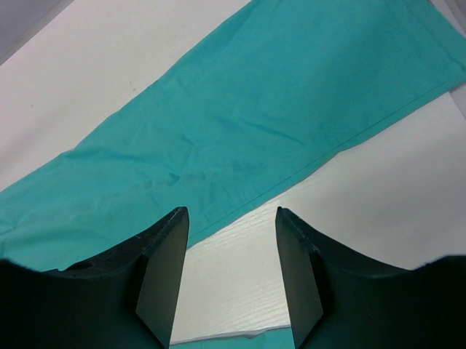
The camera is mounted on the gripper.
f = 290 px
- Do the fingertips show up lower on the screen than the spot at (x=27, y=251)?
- No.
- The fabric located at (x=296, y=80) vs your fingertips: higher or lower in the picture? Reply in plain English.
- The fabric located at (x=296, y=80) is higher in the picture.
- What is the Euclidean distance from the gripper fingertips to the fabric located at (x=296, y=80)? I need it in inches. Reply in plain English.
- About 7.2 inches from the fabric located at (x=296, y=80).
